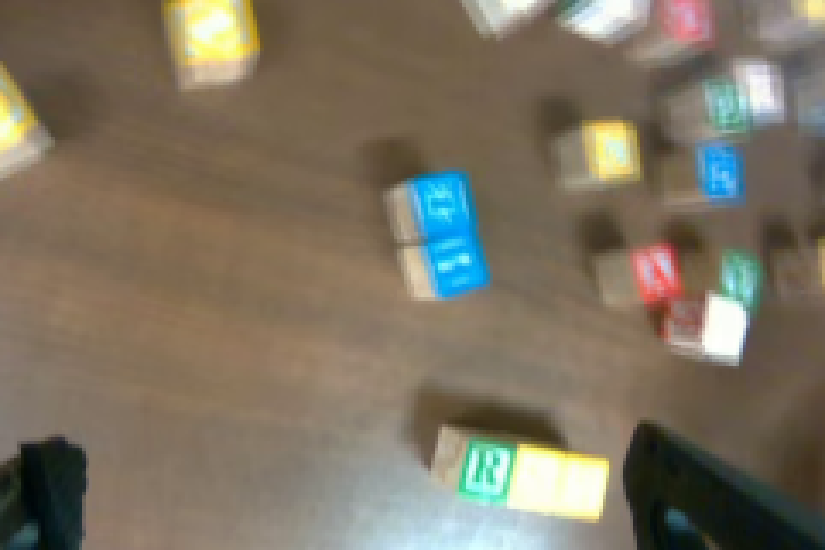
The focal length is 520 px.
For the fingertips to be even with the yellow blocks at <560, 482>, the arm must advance 13 cm.
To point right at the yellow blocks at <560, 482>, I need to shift 12 cm right and 15 cm down.
